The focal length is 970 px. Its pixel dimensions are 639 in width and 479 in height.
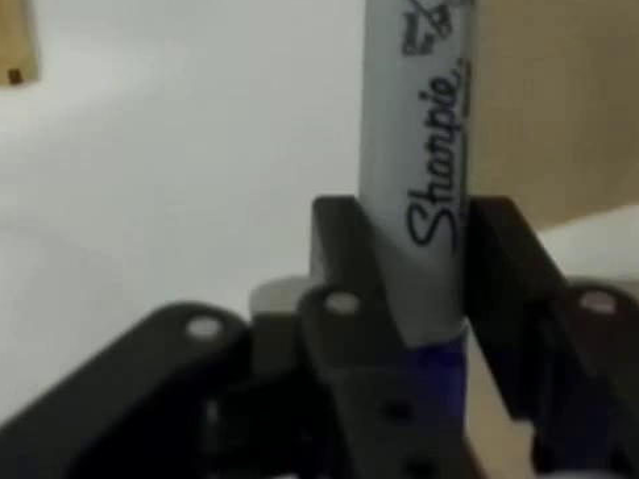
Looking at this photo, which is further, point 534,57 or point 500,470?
point 500,470

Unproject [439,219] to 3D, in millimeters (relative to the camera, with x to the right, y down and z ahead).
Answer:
(19, -3, 158)

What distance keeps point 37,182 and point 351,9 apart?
100 mm

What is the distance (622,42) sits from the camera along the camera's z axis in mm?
269

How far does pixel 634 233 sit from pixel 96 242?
157 millimetres

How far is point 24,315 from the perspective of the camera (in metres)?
0.285

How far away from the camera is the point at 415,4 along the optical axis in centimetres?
15.1

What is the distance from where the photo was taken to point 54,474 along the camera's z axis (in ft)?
0.310

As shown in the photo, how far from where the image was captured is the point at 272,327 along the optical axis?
0.133 m

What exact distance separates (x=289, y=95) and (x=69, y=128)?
0.062m

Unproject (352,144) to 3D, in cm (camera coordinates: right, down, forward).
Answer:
(0.9, -2.7, 27.3)

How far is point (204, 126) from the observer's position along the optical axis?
0.267m

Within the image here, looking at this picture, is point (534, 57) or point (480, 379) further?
point (480, 379)

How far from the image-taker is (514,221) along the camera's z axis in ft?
0.524

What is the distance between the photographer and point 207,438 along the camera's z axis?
12.0 cm

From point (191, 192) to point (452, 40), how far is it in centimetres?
13.6

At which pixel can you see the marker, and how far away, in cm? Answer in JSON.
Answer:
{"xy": [419, 75], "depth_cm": 15.3}

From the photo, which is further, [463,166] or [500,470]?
[500,470]
